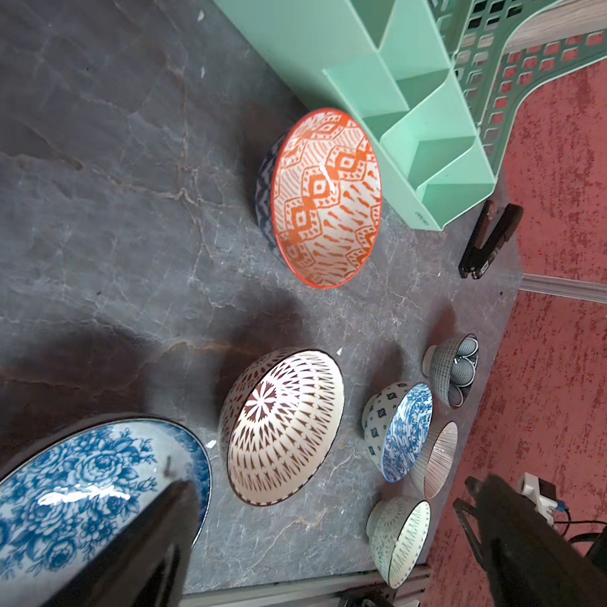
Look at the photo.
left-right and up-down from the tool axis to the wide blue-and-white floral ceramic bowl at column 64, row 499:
0.154 meters left, 0.093 meters down
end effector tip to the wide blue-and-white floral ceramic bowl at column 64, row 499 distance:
0.191 meters
